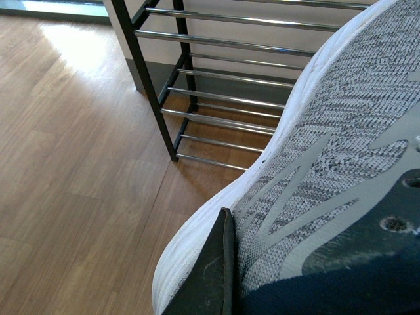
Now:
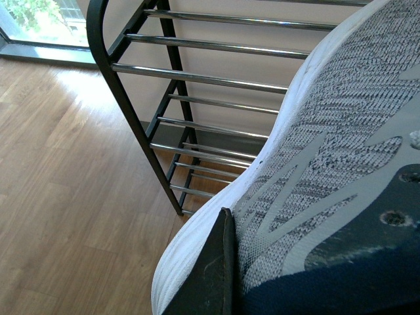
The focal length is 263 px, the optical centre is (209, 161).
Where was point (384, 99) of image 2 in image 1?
moved
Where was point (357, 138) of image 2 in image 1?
moved
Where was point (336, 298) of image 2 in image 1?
on the gripper
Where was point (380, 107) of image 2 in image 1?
moved
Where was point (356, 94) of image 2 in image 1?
moved
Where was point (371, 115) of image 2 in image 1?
moved
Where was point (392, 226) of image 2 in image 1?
on the gripper
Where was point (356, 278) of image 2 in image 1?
on the gripper
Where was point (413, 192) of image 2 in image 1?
on the gripper
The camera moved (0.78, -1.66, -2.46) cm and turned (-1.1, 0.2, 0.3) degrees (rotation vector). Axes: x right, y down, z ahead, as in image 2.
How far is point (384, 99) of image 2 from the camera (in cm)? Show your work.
Match in image 1: it moved, so can't triangulate
Estimated depth ≈ 8.8 cm
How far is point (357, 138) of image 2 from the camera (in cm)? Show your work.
Match in image 1: it moved, so can't triangulate
Estimated depth ≈ 8.1 cm
